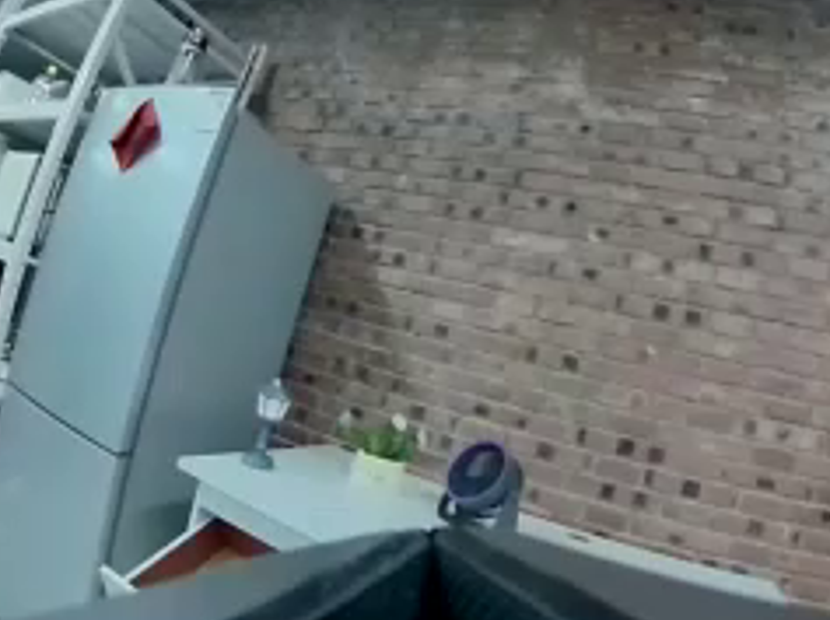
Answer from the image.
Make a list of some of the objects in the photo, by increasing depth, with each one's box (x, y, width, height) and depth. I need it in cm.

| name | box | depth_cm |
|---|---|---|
| white table | [179, 445, 605, 157] | 100.2 |
| green potted plant | [336, 410, 81, 73] | 117.8 |

